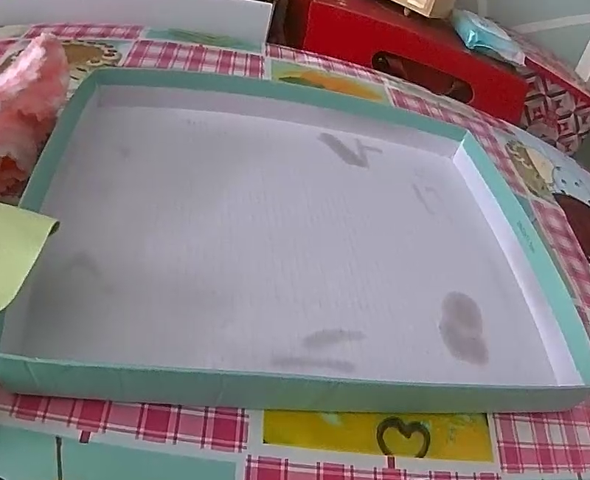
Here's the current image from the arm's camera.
> delta depth the white board @ [114, 9] vs the shallow teal tray @ [520, 212]?
Options: 312 millimeters | 91 millimeters | 169 millimeters
169 millimeters
> Okay, the point at [97, 383] versus the point at [451, 107]: which one's closer to the camera?
Options: the point at [451, 107] | the point at [97, 383]
the point at [97, 383]
> What is the distance between the camera and the point at [1, 385]?
Options: 90 millimeters | 209 millimeters | 320 millimeters | 137 millimeters
137 millimeters
> Which is farther out, the point at [550, 87] or the point at [418, 136]?
Options: the point at [418, 136] | the point at [550, 87]
the point at [550, 87]
> what depth is the point at [377, 124] at
Options: 761 millimeters | 346 millimeters
346 millimeters
> Report the point-to-point distance between the shallow teal tray @ [520, 212] and the white board @ [114, 9].
Options: 465 millimeters | 314 millimeters | 689 millimeters | 213 millimeters
465 millimeters
> Compute the depth of the point at [66, 40] in camera coordinates.
Options: 180 millimeters | 380 millimeters
380 millimeters
> how far away is the point at [377, 124] from the point at [451, 107]
Options: 589 millimeters | 321 millimeters | 175 millimeters | 1080 millimeters
175 millimeters
